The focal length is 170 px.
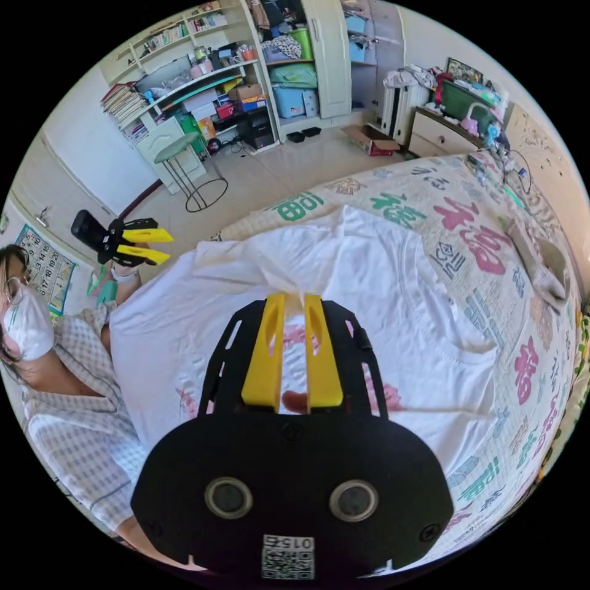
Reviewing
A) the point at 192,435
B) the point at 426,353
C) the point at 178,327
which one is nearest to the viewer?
the point at 192,435

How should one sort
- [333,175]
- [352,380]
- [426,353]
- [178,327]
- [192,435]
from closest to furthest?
[192,435], [352,380], [426,353], [178,327], [333,175]

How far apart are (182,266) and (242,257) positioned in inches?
4.58

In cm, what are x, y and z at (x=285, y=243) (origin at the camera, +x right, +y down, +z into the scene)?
(-1.2, -8.6, 26.6)

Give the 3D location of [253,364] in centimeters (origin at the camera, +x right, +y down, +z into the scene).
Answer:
(-1.7, 2.9, 7.0)

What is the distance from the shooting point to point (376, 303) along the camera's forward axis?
209mm

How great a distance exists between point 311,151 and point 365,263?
4.700 feet

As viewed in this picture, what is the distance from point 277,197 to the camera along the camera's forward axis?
945mm

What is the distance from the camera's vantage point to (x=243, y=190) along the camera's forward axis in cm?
102.2

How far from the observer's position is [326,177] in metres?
0.954

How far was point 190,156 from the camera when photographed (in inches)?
39.42

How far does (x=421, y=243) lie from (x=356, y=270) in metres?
0.135

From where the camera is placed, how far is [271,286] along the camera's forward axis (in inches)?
9.60

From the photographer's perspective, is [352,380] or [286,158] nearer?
[352,380]

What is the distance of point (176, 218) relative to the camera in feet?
3.505

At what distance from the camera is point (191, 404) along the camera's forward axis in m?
0.194

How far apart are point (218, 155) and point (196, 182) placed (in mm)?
513

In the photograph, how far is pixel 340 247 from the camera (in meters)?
0.249

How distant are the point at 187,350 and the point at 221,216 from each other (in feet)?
3.262

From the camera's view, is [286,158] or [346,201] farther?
[286,158]

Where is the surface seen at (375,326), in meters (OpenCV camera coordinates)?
(0.103, 0.036, 0.199)

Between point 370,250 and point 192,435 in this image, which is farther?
point 370,250

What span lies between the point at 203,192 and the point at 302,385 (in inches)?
58.96
